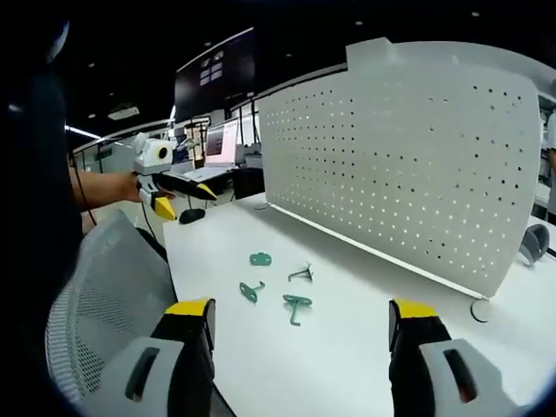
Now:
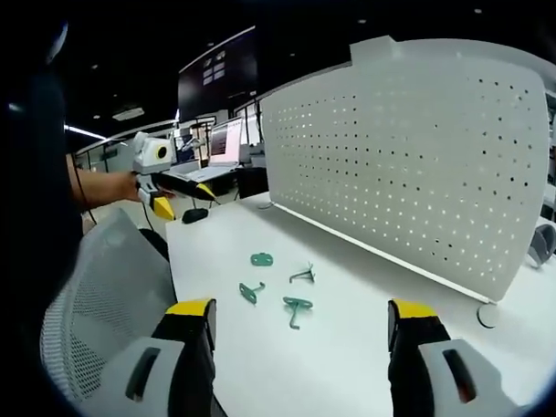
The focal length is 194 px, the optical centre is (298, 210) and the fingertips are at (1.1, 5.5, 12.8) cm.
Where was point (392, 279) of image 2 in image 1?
[387, 277]
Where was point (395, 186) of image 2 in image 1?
[390, 188]
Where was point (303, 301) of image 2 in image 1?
[303, 299]
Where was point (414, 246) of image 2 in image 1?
[408, 245]
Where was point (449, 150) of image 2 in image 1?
[443, 153]
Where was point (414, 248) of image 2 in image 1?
[409, 247]
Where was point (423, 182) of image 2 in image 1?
[417, 184]
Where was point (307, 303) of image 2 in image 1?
[307, 300]
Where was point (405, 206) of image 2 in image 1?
[400, 207]
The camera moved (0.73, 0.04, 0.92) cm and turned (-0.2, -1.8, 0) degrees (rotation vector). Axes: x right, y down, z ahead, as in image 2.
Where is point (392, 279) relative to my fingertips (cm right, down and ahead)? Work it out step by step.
In image 1: (387, 277)
Lens distortion: too large to triangulate
Depth ≈ 29.4 cm
Right of the camera ≈ 16.3 cm
Down from the camera ≈ 12.0 cm
Offset = (right, down, depth) - fingertips = (16.3, 12.0, 29.4) - (1.1, 5.5, 12.8) = (15.2, 6.5, 16.6) cm
Would the fingertips close on that exact spot? no
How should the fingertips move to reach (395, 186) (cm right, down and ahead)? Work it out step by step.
In image 1: (390, 188)
Lens distortion: small
With the camera's turn undone = (390, 188) rotated by (0.2, 1.8, 0) degrees = (398, 187)
Disparity in x = 398 - 395 = 3 px, too small to triangulate
Depth ≈ 30.1 cm
Right of the camera ≈ 16.7 cm
Down from the camera ≈ -4.2 cm
Offset = (right, down, depth) - fingertips = (16.7, -4.2, 30.1) - (1.1, 5.5, 12.8) = (15.6, -9.7, 17.3) cm
Would the fingertips close on that exact spot? no
